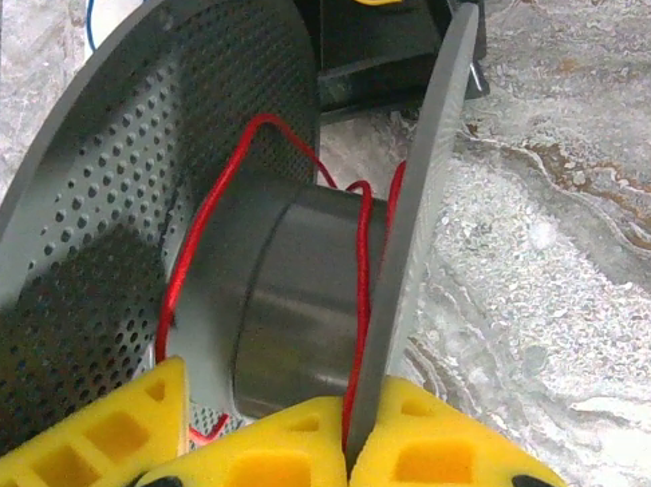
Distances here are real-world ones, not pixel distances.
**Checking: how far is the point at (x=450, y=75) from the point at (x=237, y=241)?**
7.3 centimeters

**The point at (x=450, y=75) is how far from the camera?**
9.1 centimeters

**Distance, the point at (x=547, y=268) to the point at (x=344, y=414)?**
17.5 centimeters

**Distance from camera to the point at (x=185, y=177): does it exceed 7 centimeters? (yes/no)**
yes

